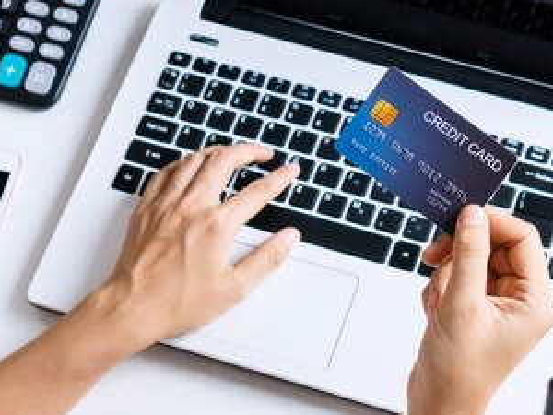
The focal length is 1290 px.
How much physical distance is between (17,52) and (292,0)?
0.79ft

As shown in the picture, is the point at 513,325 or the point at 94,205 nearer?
the point at 513,325

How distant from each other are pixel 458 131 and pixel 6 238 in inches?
16.3

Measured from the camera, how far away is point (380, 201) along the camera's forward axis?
1.01m

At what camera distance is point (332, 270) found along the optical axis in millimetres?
1009

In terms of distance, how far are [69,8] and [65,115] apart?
0.31ft

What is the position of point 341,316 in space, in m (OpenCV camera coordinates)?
(0.05, 0.08, 0.99)

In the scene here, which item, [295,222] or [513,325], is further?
[295,222]

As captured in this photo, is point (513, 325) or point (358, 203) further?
point (358, 203)

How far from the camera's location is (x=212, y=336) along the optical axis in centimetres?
100

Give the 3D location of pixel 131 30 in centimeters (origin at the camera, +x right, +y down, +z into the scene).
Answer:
(-13, -16, 116)

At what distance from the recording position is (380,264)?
3.29ft

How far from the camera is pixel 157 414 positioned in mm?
992

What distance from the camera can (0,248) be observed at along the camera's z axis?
3.49ft

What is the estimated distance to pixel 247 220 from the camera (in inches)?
40.3

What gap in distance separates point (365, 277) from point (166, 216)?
6.4 inches

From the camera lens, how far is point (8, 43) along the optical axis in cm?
112

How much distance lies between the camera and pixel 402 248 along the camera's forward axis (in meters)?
1.00

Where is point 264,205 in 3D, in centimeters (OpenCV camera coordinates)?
(-1, 0, 102)

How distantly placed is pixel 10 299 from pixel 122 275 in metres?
0.10

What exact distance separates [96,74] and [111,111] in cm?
6
